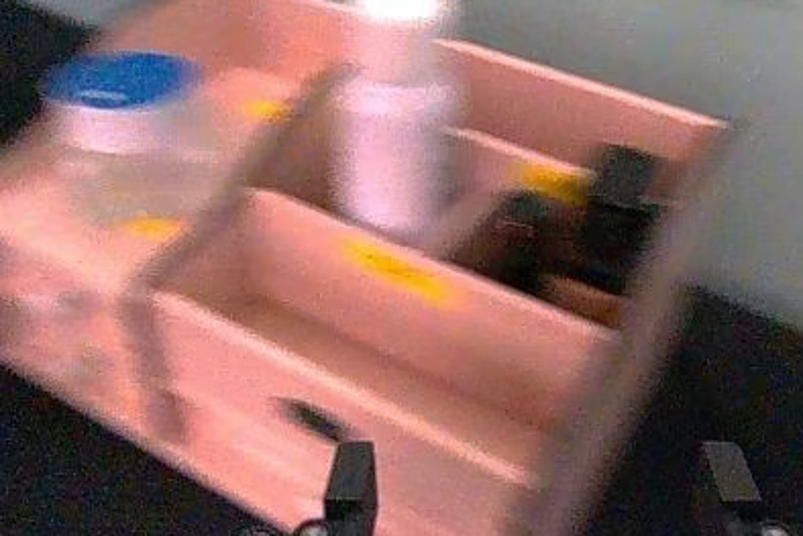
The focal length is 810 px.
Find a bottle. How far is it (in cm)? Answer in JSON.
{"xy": [398, 104], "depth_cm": 28.9}
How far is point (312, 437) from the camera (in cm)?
29.2
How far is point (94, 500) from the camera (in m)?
0.328
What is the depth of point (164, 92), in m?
0.313
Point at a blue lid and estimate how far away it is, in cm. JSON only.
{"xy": [113, 80], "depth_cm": 31.5}
